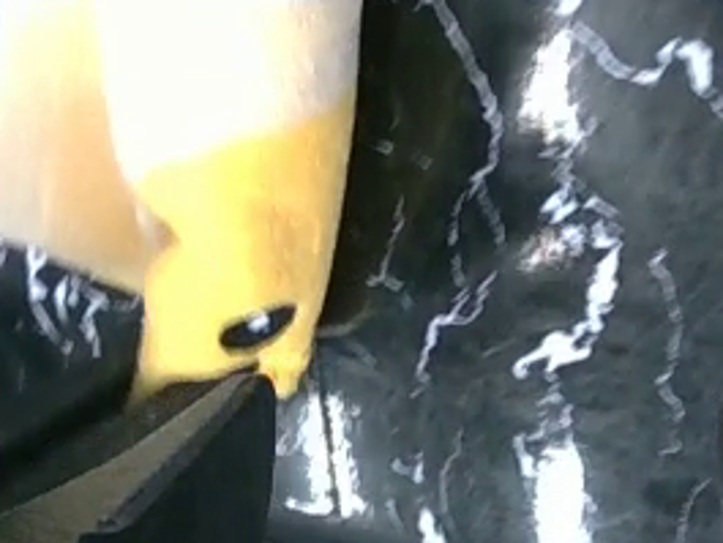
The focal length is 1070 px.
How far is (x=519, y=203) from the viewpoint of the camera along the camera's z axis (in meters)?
0.260

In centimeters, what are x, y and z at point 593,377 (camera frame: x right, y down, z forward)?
(6.0, 2.8, 27.2)

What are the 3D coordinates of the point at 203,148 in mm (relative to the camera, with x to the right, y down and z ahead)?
(-33, -26, 236)

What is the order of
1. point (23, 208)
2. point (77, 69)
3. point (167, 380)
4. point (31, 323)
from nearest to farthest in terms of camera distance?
point (167, 380) < point (77, 69) < point (23, 208) < point (31, 323)

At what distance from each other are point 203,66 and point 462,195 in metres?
0.073

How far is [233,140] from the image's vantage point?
9.22 inches

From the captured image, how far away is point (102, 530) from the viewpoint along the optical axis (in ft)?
0.308

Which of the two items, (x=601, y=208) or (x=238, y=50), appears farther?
(x=601, y=208)

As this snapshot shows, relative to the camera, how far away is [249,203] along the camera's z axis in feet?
0.795

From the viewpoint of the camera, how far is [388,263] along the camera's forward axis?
288 mm

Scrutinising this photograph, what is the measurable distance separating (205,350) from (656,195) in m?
0.112

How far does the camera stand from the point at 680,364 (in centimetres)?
25.8

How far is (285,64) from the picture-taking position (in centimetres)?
22.7

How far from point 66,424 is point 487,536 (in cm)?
12.8

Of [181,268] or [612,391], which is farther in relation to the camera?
[612,391]

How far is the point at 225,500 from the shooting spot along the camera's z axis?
0.415ft

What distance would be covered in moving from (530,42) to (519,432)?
11.1 cm

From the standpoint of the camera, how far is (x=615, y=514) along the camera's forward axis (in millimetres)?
290

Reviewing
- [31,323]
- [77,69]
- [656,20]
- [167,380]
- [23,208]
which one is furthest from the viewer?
[31,323]

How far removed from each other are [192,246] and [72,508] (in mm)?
150

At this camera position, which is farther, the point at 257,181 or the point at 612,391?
the point at 612,391

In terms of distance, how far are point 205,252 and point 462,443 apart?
10.1cm

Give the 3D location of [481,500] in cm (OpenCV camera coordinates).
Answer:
(3.6, 6.7, 31.2)
